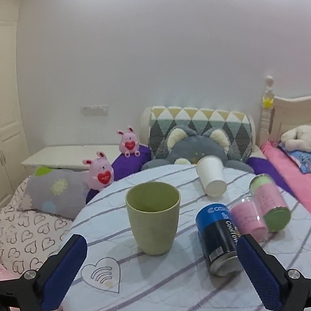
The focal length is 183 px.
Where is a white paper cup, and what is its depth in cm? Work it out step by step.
Pixel: (211, 174)
Endpoints: (200, 181), (223, 172)
Size in pixels = √((223 − 200)² + (181 − 172)²) = 25 px
Actual size ≈ 5.9 cm
Distance from the camera = focal length × actual size ÷ size in pixels = 183 × 5.9 ÷ 25 = 43.2 cm
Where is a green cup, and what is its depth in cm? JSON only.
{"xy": [152, 218], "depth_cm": 23.3}
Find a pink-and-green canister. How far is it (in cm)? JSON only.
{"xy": [271, 206], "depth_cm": 29.8}
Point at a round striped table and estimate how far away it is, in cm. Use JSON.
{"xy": [164, 299], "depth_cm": 21.5}
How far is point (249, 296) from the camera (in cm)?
20.6
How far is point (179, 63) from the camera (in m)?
1.04
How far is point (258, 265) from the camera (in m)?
0.08
